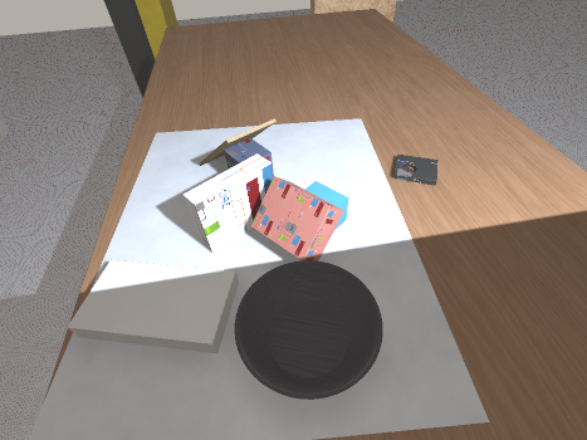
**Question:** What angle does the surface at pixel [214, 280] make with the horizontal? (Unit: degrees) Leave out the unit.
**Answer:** 0

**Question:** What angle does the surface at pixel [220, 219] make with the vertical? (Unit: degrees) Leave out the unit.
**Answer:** 0

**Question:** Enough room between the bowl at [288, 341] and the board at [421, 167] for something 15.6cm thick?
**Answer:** yes

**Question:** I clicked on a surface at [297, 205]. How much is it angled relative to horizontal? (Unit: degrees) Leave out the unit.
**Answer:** 46

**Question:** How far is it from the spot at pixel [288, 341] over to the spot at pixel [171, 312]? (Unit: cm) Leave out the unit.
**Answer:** 12.8

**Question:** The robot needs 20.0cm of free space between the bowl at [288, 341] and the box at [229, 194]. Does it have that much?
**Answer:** no

